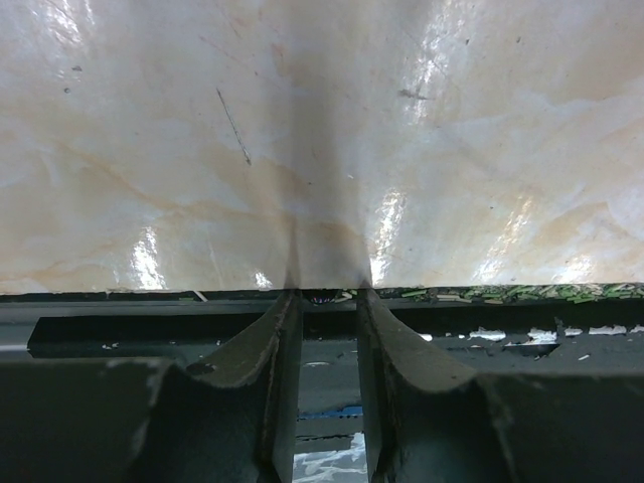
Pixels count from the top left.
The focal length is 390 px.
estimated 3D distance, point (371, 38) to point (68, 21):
5.8 centimeters
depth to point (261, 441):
6.2 centimeters
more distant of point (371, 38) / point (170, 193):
Point (170, 193)
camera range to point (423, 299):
17.5 centimeters
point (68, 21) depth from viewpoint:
7.2 centimeters
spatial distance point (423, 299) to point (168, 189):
11.8 centimeters
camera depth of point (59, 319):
14.8 centimeters
